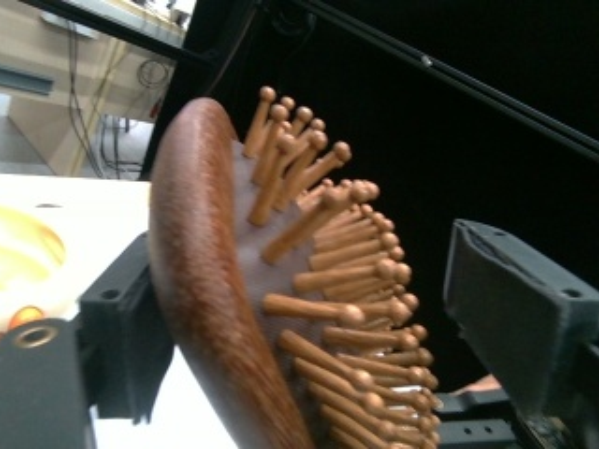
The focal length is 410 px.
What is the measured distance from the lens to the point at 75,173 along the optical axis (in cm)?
161.4

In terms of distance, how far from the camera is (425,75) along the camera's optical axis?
3.784 feet

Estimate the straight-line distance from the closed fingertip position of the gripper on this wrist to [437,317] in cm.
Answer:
116.0

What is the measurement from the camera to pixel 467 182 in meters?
1.118

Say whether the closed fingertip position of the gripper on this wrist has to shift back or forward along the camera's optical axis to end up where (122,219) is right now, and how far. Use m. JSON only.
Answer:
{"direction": "forward", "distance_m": 0.353}

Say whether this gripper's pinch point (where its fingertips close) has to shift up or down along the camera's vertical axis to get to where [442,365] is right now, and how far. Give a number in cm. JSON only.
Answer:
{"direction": "down", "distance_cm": 39.4}

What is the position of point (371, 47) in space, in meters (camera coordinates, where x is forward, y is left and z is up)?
(1.195, -0.208, 0.516)

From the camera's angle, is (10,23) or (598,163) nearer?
(598,163)

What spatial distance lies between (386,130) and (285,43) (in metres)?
0.504

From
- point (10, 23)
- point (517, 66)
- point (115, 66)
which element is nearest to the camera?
point (517, 66)

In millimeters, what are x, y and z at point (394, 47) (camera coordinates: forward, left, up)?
(1150, -263, 496)

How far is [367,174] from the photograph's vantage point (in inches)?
51.07

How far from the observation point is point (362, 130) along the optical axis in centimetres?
130.0

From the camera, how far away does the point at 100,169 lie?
67.43 inches

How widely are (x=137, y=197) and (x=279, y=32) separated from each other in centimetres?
107.2

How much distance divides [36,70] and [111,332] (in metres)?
1.562

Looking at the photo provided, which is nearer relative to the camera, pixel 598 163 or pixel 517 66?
pixel 598 163

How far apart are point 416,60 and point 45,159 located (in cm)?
148.4

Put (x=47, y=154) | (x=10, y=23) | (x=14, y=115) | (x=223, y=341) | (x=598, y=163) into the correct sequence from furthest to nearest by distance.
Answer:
(x=14, y=115)
(x=47, y=154)
(x=10, y=23)
(x=598, y=163)
(x=223, y=341)

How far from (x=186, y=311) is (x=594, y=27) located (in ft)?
3.866

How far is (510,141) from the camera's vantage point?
1.042 m

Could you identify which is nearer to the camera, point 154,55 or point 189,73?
point 189,73

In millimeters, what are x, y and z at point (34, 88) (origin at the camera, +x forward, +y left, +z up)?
(1310, 891, 457)

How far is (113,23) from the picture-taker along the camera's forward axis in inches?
41.40

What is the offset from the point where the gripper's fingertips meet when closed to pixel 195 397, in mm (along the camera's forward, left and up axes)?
(200, 85, -128)

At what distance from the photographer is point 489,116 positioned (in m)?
1.066

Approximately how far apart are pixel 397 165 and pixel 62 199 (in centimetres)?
97.1
